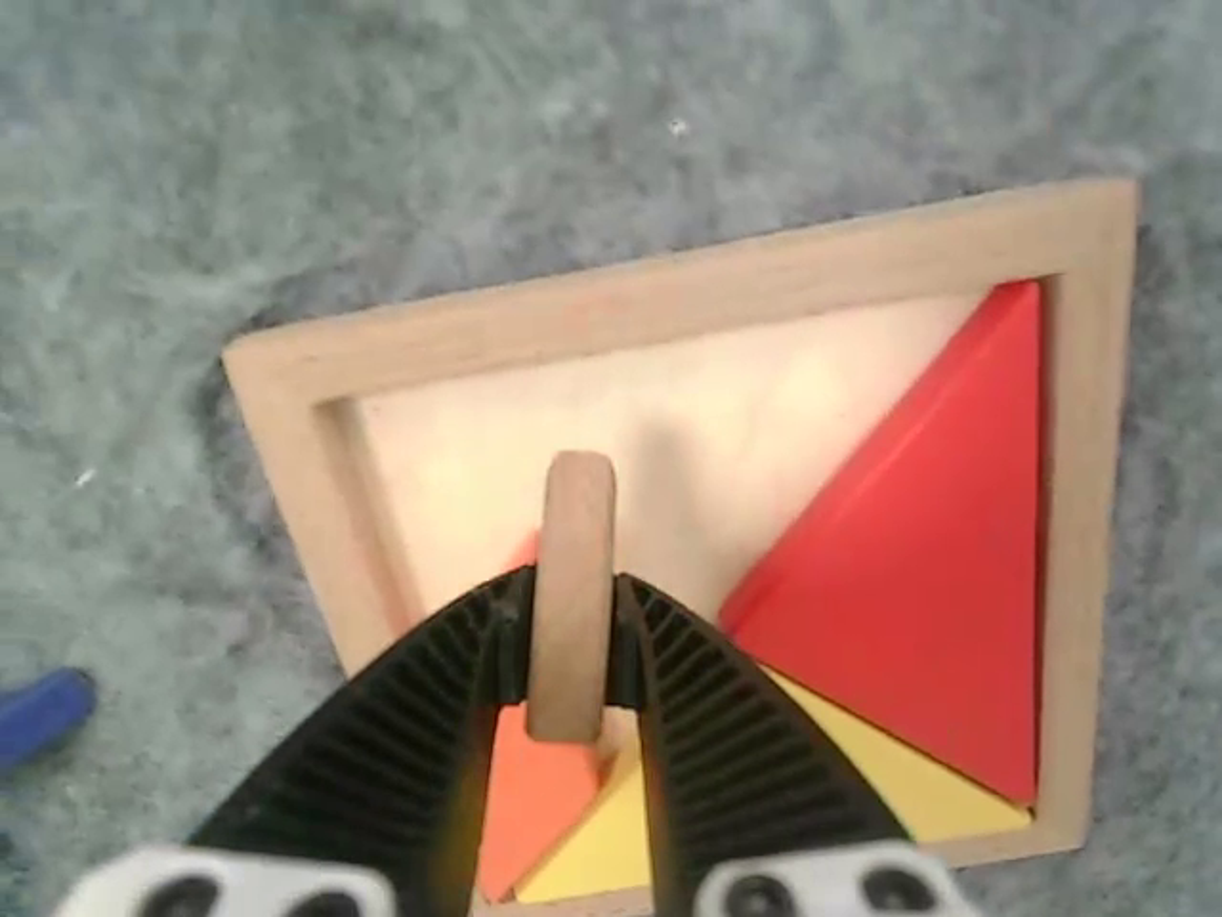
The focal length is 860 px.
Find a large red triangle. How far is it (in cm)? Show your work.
Position in the image: (917, 554)
Edges: (780, 540), (1040, 542)
Size in pixels = √((1040 - 780)² + (542 - 540)²) = 260 px
Real size ≈ 4.0 cm
Depth = focal length × real size / size in pixels = 860 × 4.0 / 260 = 13.2 cm
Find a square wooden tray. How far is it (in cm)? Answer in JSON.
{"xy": [669, 287], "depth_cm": 11.9}
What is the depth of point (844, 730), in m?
0.148
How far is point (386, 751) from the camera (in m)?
0.089
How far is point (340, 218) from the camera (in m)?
0.119
